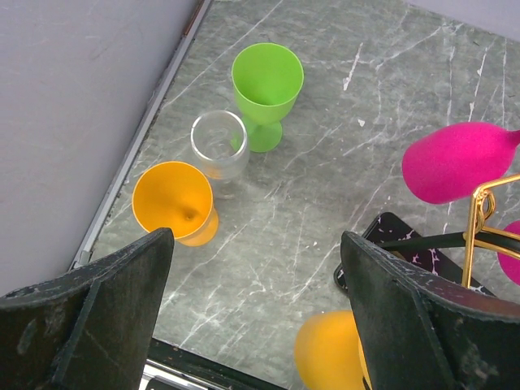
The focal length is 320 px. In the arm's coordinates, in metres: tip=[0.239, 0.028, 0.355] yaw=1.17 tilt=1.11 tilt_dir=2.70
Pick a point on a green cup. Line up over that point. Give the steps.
Green cup: at (266, 71)
Where the gripper would land: (246, 262)
Gap right in the image ≈ 0.019 m
Gap up in the image ≈ 0.234 m
Image right, in the arm's axes = (cos(yaw), sin(yaw)) = (cos(1.17), sin(1.17)) = (0.390, 0.921)
Image up, in the arm's axes = (-sin(yaw), cos(yaw)) = (-0.921, 0.390)
Move = gap right × image right + gap up × image up = 0.019 × (0.390, 0.921) + 0.234 × (-0.921, 0.390) = (-0.208, 0.109) m
Target = tip + move = (0.239, 0.028) + (-0.208, 0.109) = (0.031, 0.137) m
Length of the move = √((-0.208)² + 0.109²) = 0.235 m
Lined up before the move (within 0.02 m)? 0.235 ≥ 0.02, so no
